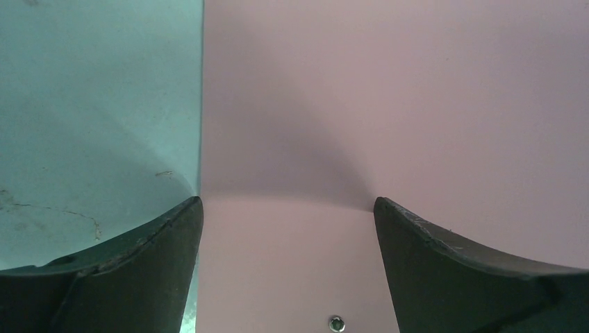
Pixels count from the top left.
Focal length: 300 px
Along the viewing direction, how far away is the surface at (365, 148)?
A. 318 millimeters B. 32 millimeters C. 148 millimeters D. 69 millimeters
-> C. 148 millimeters
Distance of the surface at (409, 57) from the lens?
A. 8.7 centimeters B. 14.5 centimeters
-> B. 14.5 centimeters
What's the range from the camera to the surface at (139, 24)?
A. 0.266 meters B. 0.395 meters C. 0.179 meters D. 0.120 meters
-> D. 0.120 meters
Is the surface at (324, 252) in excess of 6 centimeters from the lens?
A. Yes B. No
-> A. Yes
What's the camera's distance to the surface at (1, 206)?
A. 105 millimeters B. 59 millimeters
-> A. 105 millimeters
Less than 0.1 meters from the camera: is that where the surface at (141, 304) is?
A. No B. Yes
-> B. Yes
